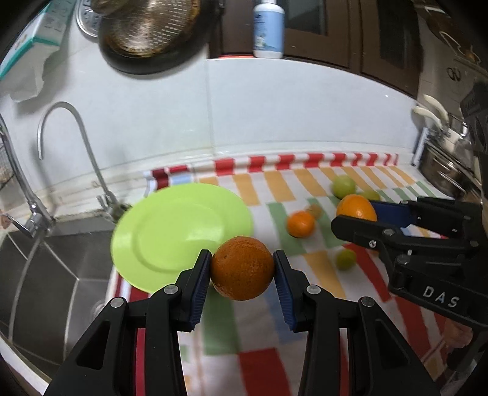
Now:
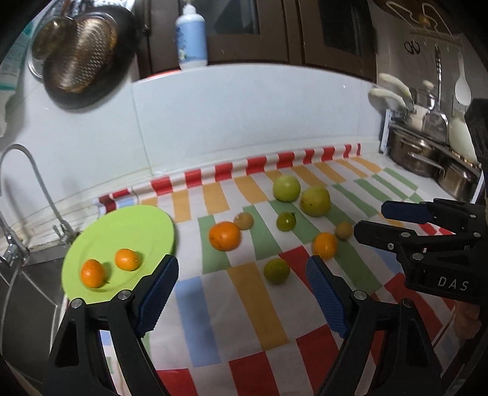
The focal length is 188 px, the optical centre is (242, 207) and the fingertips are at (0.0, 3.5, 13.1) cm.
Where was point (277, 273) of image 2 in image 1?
[347, 260]
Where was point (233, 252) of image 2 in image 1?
[306, 239]
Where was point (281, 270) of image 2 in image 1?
[350, 258]
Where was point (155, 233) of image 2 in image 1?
[225, 214]
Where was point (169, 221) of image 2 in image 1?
[241, 203]
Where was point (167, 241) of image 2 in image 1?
[242, 223]
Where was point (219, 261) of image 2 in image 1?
[295, 247]
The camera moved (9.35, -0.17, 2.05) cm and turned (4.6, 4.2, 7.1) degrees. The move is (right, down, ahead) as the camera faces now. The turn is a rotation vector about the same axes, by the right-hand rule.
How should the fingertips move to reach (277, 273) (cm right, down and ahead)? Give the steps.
In image 1: (347, 260)
Lens distortion: too large to triangulate
Depth ≈ 19.4 cm
Right of the camera ≈ 3.9 cm
Down from the camera ≈ 7.2 cm
Offset = (right, down, depth) − fingertips = (3.9, 7.2, 19.4) − (0.0, 3.5, 13.1) = (3.9, 3.7, 6.3) cm
Between the fingers? no
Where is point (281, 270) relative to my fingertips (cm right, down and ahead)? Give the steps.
In image 1: (350, 258)
Lens distortion: too large to triangulate
Depth ≈ 19.4 cm
Right of the camera ≈ 4.3 cm
Down from the camera ≈ 6.9 cm
Offset = (right, down, depth) − fingertips = (4.3, 6.9, 19.4) − (0.0, 3.5, 13.1) = (4.3, 3.4, 6.3) cm
Between the fingers? no
